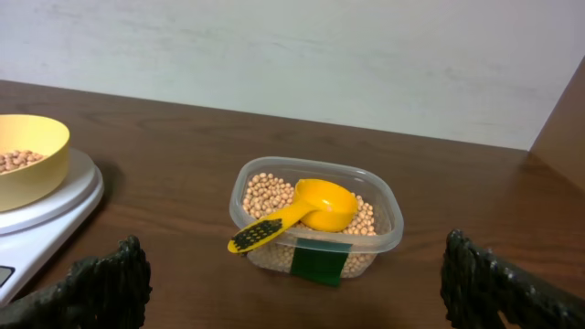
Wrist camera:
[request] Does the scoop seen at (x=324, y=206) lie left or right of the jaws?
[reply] The answer is right.
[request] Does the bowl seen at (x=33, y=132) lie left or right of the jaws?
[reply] The answer is left.
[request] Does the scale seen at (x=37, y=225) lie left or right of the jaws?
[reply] The answer is left.
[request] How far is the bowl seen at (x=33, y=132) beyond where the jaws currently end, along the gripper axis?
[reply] That'd be 22 cm.
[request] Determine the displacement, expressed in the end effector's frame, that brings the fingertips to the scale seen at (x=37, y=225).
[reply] Move 23 cm left, 9 cm down and 15 cm forward.
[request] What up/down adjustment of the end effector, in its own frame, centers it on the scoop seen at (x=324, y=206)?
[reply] For the arm to point straight at the scoop seen at (x=324, y=206), its up/down shift in the gripper's own frame is 8 cm down.
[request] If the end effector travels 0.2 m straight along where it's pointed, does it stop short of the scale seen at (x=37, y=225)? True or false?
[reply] False.
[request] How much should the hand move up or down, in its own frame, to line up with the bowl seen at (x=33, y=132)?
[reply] In gripper coordinates, the vertical correction needed to align with the bowl seen at (x=33, y=132) is 3 cm down.
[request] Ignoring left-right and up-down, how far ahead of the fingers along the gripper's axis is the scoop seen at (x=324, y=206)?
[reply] Roughly 17 cm ahead of the tips.
